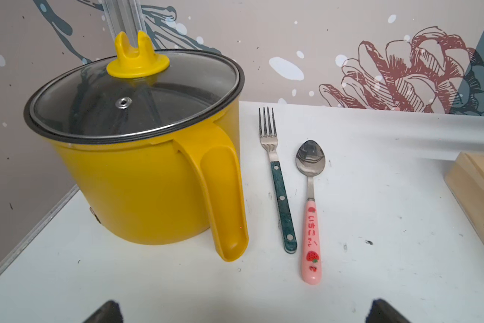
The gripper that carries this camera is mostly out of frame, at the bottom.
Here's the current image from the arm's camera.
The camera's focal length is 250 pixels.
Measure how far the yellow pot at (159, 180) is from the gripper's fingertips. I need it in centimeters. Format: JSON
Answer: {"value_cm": 10.6}
